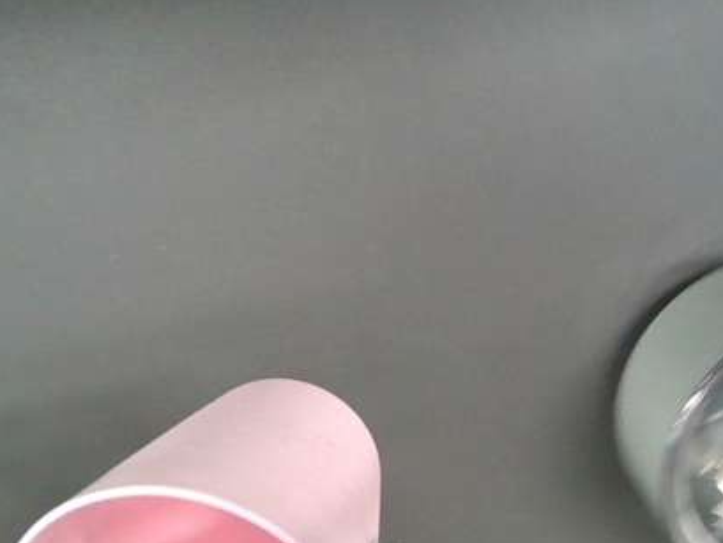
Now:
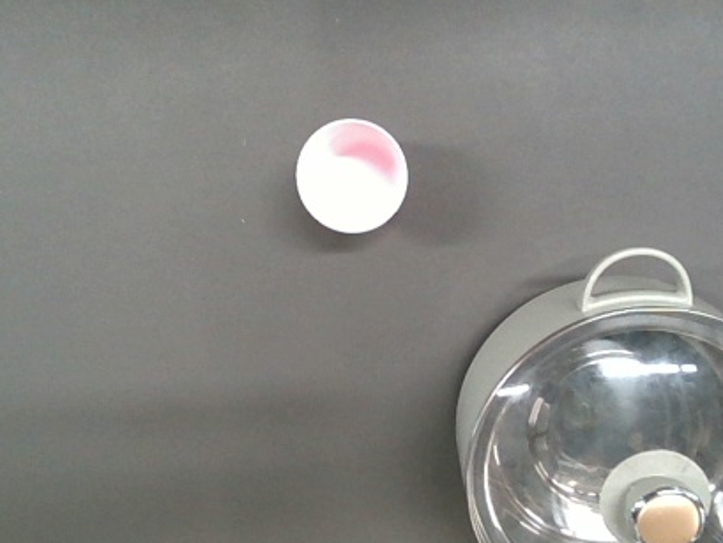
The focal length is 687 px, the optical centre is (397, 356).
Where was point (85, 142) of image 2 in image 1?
[195, 191]
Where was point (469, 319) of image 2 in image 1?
[615, 313]
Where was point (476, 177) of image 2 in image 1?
[612, 168]
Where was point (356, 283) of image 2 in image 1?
[495, 294]
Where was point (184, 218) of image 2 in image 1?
[309, 254]
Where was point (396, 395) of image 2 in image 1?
[546, 398]
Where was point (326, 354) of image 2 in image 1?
[471, 369]
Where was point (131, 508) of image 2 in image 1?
hidden
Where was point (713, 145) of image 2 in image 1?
out of view
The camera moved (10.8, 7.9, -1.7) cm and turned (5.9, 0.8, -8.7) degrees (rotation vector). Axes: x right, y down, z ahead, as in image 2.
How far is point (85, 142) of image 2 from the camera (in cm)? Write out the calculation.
Same point in image 1: (195, 191)
Lens distortion: small
With the camera's turn undone = (195, 191) rotated by (-5.9, -0.8, 8.7) degrees = (211, 235)
Parallax in x = 211 - 85 = 126 px
Pixels from centre = 211 - 397 = -186 px
Depth = (focal length · move right - pixels from centre · move ahead) / parallax = (687 · 10.8 - (-186) · (-1.7)) / 126 = (7419.6 - 316.2) / 126 = 7103.4 / 126 = 56.4 cm
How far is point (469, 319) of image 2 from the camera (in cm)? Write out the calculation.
Same point in image 1: (615, 313)
Lens distortion: small
With the camera's turn undone = (615, 313) rotated by (-5.9, -0.8, 8.7) degrees = (603, 416)
Parallax in x = 603 - 469 = 134 px
Pixels from centre = 603 - 397 = 206 px
Depth = (focal length · move right - pixels from centre · move ahead) / parallax = (687 · 10.8 - 206 · (-1.7)) / 134 = (7419.6 - (-350.2)) / 134 = 7769.8 / 134 = 58.0 cm
